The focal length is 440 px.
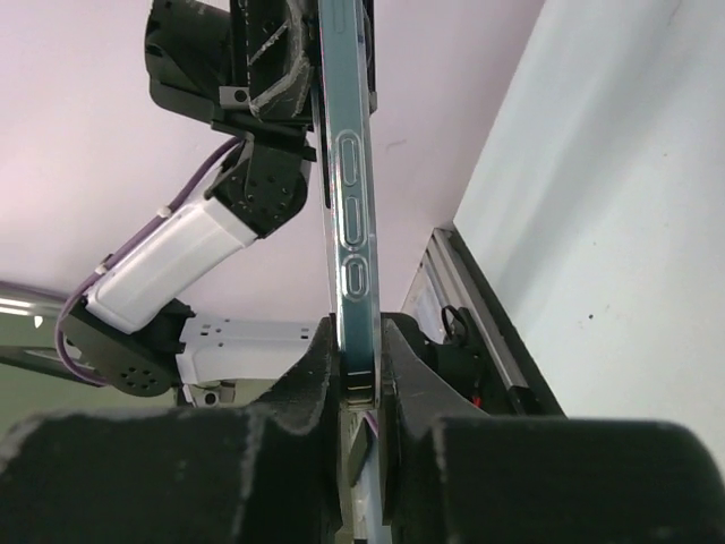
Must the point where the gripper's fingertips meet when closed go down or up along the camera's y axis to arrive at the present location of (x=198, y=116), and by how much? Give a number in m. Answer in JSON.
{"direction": "up", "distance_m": 0.129}

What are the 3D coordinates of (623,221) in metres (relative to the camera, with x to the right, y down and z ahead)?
(0.208, -0.043, 0.357)

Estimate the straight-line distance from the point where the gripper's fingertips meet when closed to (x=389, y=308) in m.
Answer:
0.715

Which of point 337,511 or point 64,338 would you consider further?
point 64,338

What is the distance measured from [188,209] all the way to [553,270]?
341mm

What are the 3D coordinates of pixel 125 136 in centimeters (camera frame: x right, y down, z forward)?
(-34.9, -19.9, 63.1)

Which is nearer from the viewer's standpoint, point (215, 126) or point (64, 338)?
point (215, 126)

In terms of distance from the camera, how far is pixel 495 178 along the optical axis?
1.932ft

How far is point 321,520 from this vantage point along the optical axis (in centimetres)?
7.4

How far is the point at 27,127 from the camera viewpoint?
612 millimetres

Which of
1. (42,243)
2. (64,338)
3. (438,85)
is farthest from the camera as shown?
(42,243)

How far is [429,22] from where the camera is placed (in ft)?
1.919

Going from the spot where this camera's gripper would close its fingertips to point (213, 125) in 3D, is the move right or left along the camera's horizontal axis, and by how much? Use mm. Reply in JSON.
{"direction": "left", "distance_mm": 108}

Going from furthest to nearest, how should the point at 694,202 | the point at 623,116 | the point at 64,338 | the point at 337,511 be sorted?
the point at 64,338
the point at 623,116
the point at 694,202
the point at 337,511

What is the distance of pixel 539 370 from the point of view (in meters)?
0.426

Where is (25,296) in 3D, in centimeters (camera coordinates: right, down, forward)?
(-59.1, 3.7, 75.6)

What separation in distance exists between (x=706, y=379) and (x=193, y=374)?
434 millimetres

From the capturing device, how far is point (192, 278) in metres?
0.398

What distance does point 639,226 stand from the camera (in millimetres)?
340

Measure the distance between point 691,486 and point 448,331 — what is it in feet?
1.890

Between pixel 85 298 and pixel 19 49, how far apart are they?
38.8 centimetres

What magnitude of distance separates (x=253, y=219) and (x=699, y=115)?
334mm

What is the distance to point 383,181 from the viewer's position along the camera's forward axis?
28.02 inches

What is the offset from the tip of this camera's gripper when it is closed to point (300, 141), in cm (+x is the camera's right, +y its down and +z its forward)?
(-4.7, -11.3, 16.8)

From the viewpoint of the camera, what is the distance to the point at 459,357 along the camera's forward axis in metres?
0.500

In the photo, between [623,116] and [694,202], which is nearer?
[694,202]

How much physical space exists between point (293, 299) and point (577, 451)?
0.814 meters
